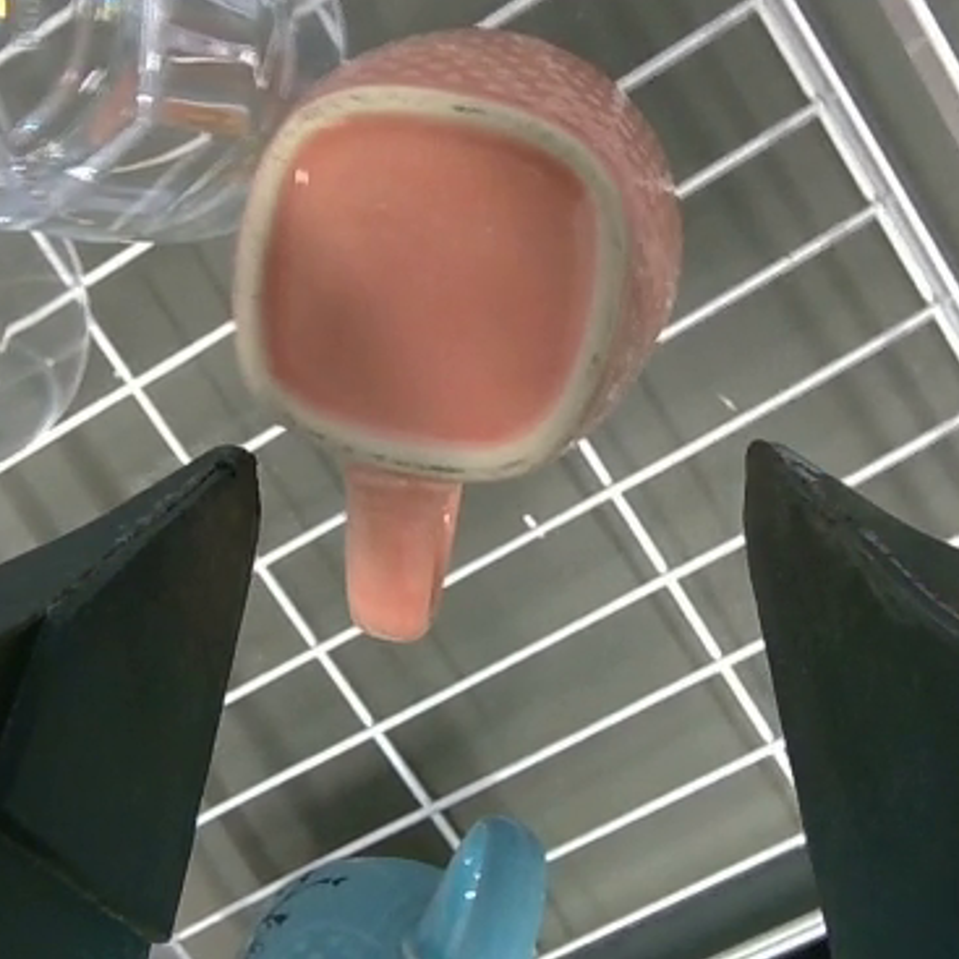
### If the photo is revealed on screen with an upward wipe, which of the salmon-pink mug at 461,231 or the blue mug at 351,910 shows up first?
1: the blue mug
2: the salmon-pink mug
1

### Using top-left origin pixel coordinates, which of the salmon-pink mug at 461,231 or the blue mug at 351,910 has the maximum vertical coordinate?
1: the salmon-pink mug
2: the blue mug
2

